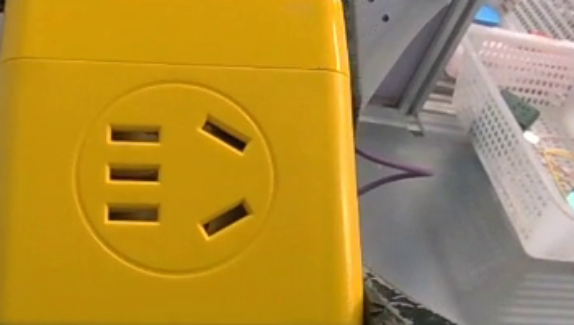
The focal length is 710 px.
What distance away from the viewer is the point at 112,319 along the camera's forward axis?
10.1 cm

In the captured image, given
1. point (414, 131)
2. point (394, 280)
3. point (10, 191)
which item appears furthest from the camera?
point (414, 131)

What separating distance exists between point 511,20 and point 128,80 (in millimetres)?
1139

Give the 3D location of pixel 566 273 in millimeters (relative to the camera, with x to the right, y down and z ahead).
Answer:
(314, 128, 854)

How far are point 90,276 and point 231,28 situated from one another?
0.05m

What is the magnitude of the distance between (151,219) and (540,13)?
1174 millimetres

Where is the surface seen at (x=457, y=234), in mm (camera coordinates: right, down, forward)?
(191, 83, 845)

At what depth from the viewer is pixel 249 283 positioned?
0.349 feet

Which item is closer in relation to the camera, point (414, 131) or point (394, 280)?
point (394, 280)

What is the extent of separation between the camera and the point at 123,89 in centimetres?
11.0

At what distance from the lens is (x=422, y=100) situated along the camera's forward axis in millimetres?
981

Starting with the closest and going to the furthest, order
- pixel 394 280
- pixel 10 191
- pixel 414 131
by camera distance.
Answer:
pixel 10 191
pixel 394 280
pixel 414 131

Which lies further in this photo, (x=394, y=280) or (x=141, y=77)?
(x=394, y=280)

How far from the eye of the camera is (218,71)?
115 millimetres

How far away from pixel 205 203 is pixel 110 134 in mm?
18

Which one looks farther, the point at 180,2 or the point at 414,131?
the point at 414,131

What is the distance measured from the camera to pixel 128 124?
4.28 inches

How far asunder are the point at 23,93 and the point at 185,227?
0.03 metres

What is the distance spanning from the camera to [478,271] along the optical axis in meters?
0.81

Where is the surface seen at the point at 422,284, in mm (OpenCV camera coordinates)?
(139, 130, 769)

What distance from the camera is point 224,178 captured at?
0.11 m

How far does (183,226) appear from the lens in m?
0.11
